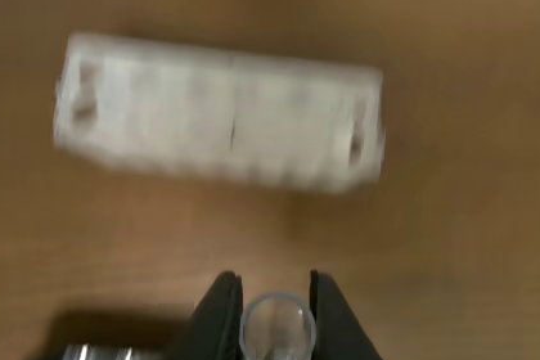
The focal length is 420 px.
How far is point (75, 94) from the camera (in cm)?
23.2
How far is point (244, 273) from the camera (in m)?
0.31
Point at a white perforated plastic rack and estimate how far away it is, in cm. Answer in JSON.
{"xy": [171, 108], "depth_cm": 24.0}
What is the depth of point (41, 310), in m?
0.30
